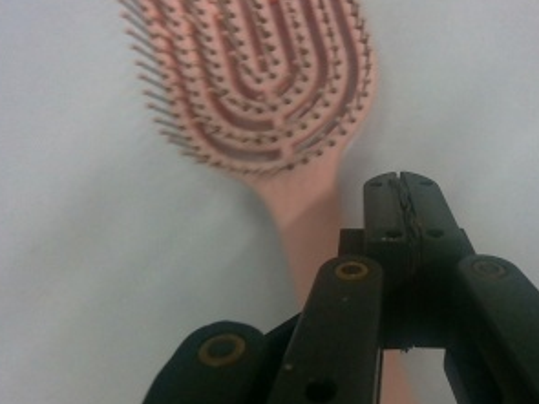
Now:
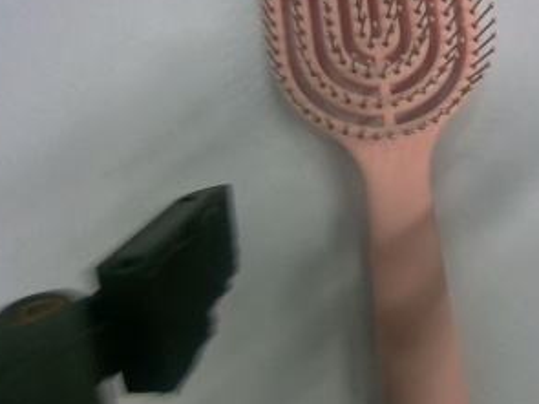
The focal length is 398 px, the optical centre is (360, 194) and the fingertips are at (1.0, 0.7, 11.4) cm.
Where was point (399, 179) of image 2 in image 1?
[303, 206]
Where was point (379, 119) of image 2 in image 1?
[276, 153]
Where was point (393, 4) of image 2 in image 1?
[275, 35]
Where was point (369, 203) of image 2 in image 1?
[280, 233]
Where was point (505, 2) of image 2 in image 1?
[395, 11]
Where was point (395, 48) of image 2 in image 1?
[284, 78]
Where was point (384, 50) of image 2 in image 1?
[273, 82]
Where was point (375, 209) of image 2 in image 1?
[285, 237]
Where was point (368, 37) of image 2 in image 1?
[255, 73]
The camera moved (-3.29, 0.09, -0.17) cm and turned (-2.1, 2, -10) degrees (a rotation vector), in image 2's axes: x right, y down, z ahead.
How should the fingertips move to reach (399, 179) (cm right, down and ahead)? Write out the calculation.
In image 1: (303, 206)
Lens distortion: small
Without the rotation = (303, 206) rotated by (2.1, -2, 10) degrees = (289, 180)
Disparity in x = 289 - 399 = -110 px
Pixels from centre = 289 - 360 = -71 px
Depth = (focal length * move right - pixels from centre * move ahead) / disparity = (398 * (-3.29) - (-71) * (-0.17)) / (-110) = (-1309.42 - 12.07) / (-110) = -1321.49 / (-110) = 12.0 cm
Right of the camera = (x - centre x) * depth / focal length = (399 - 360) * 12.0 / 398 = 1.2 cm
Down from the camera = (y - centre y) * depth / focal length = (179 - 194) * 12.0 / 398 = -0.5 cm
From the fingertips = (right, down, depth) - fingertips = (1.2, -0.5, 12.0) - (1.0, 0.7, 11.4) = (0.2, -1.2, 0.6) cm
Is that point where the fingertips would close? maybe
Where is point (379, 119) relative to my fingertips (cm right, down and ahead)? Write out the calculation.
In image 1: (276, 153)
Lens distortion: small
Without the rotation = (276, 153) rotated by (2.1, -2, 10) degrees = (271, 122)
Disparity in x = 271 - 379 = -108 px
Pixels from centre = 271 - 360 = -89 px
Depth = (focal length * move right - pixels from centre * move ahead) / disparity = (398 * (-3.29) - (-89) * (-0.17)) / (-108) = (-1309.42 - 15.13) / (-108) = -1324.55 / (-108) = 12.3 cm
Right of the camera = (x - centre x) * depth / focal length = (379 - 360) * 12.3 / 398 = 0.6 cm
Down from the camera = (y - centre y) * depth / focal length = (119 - 194) * 12.3 / 398 = -2.3 cm
From the fingertips = (right, down, depth) - fingertips = (0.6, -2.3, 12.3) - (1.0, 0.7, 11.4) = (-0.4, -3.0, 0.9) cm
Is that point where the fingertips would close? no
